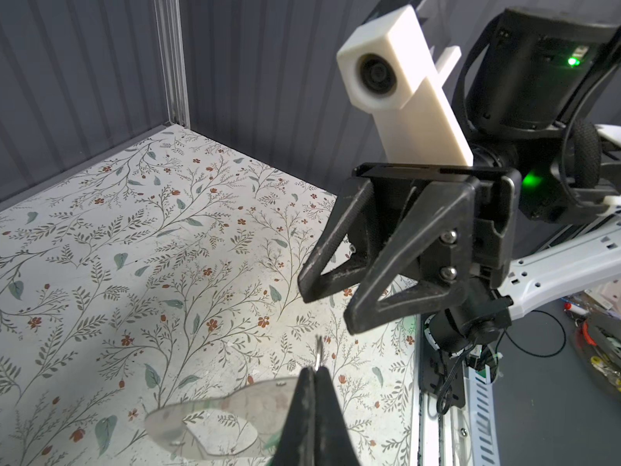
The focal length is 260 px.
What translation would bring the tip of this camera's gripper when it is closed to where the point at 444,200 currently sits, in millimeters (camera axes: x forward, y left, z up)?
(37, -67, 66)

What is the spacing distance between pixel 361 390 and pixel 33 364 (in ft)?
1.354

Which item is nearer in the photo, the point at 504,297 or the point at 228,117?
the point at 504,297

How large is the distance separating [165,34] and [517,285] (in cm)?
84.0

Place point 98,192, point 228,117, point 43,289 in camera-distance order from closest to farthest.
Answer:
point 43,289, point 98,192, point 228,117

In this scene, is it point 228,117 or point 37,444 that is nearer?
point 37,444

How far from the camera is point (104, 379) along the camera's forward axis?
1.044ft

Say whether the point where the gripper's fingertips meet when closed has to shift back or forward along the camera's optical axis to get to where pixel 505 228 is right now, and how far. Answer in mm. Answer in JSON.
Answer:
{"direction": "forward", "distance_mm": 46}

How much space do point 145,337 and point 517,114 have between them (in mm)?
453

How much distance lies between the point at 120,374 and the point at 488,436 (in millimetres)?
510

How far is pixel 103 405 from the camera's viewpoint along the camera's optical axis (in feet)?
0.992

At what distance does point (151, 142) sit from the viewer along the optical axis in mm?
631

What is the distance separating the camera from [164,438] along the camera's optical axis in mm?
297

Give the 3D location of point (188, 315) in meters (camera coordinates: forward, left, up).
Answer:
(0.391, 0.182, -0.115)

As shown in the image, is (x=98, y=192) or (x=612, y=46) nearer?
(x=612, y=46)

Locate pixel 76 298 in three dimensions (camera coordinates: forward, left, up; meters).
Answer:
(0.370, 0.329, -0.085)

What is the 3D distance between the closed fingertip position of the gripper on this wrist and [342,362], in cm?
33.8

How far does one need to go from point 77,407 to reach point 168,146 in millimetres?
516

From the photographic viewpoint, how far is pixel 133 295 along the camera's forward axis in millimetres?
391

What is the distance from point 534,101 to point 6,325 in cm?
57.4

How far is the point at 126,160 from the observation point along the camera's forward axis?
0.572 m

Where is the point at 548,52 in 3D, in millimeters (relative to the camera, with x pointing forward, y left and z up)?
(142, -130, 93)

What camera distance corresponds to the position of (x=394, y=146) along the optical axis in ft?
0.534

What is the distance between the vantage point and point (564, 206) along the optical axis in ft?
0.639

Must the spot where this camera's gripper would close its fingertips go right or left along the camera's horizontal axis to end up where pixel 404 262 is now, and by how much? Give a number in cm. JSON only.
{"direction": "right", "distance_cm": 4.5}

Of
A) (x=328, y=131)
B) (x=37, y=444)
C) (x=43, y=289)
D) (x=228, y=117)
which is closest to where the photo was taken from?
(x=37, y=444)

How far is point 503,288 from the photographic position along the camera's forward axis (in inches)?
13.93
